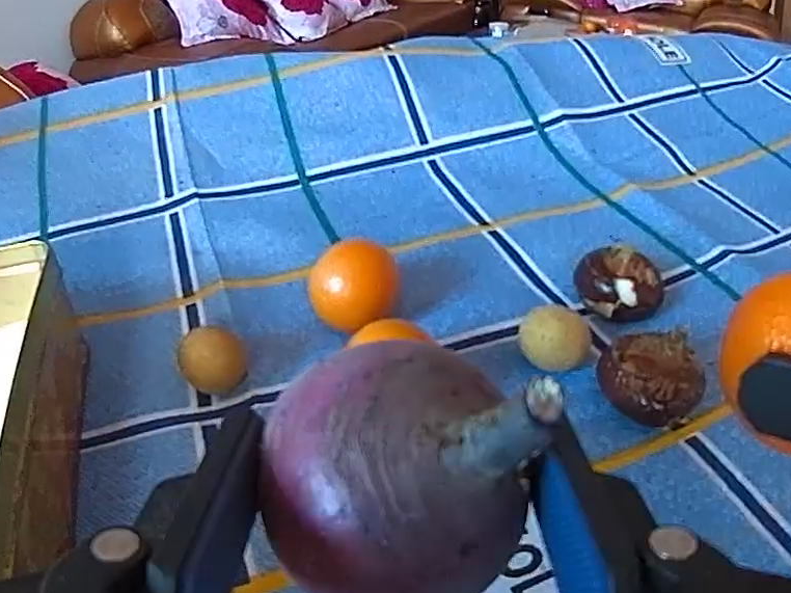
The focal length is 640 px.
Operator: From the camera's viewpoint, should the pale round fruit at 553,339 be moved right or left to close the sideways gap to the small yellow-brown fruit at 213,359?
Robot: left
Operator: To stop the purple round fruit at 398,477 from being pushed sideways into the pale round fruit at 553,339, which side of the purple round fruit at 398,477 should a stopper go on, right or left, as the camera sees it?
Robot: right
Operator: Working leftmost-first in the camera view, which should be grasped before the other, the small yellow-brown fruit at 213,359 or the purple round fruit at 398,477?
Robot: the small yellow-brown fruit
